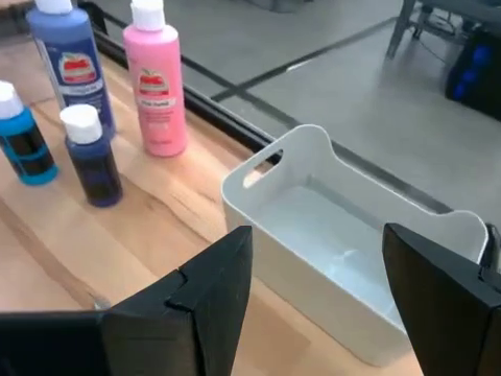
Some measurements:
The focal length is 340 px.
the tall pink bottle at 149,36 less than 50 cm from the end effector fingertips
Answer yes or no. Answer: yes
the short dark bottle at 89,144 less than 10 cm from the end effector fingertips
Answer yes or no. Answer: no
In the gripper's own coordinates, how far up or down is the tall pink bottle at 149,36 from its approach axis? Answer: up 7.4 cm
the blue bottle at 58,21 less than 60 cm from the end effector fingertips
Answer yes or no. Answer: yes
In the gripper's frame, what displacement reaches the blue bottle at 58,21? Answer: left 21.9 cm, up 8.7 cm, forward 23.5 cm
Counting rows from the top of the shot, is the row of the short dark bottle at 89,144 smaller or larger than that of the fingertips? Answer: smaller
